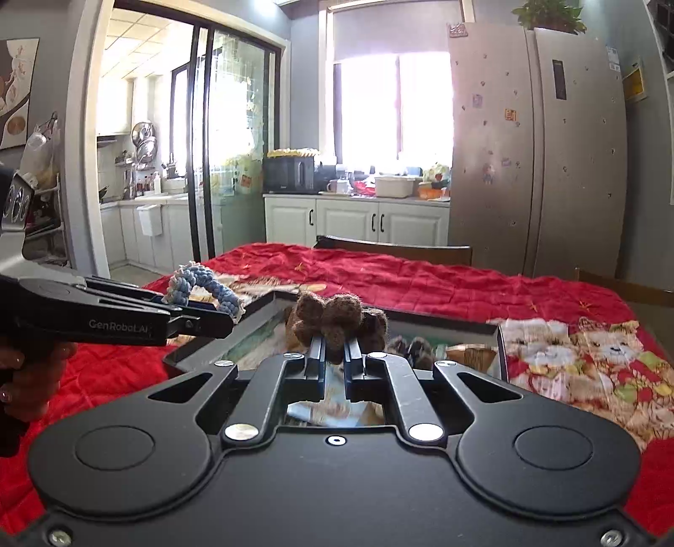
Compared with the spot at 321,284, is the spot at 311,149 closer to the camera?
A: No B: Yes
A: No
Compared with the spot at 470,45, is the spot at 385,497 closer to the camera?
A: No B: Yes
B: Yes
Compared with the spot at 331,175, is the spot at 469,36 closer to the camera?
A: No B: Yes
B: Yes
Camera-to-spot at 408,141 range?
A: 112.5 cm B: 419.8 cm C: 217.3 cm D: 58.3 cm
C: 217.3 cm
If I drew a straight line from the spot at 470,45 to the spot at 408,141, how long would it be?
A: 186.7 cm B: 323.8 cm C: 107.7 cm
C: 107.7 cm
